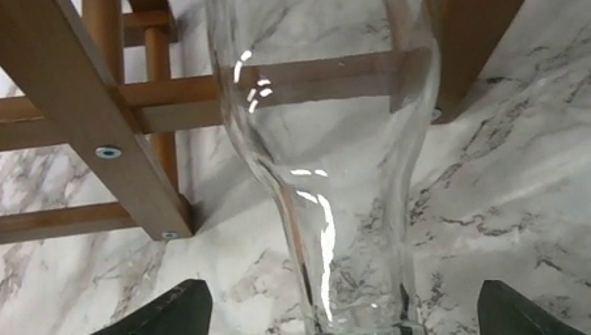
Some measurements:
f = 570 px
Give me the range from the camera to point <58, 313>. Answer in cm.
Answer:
Approximately 39.3 centimetres
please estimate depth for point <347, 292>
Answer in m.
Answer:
Approximately 0.123 metres
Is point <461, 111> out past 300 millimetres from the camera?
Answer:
No
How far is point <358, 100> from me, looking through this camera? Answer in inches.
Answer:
Approximately 4.9 inches
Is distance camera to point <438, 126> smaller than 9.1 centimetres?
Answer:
No
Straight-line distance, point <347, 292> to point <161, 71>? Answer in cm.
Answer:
Approximately 22.2 centimetres
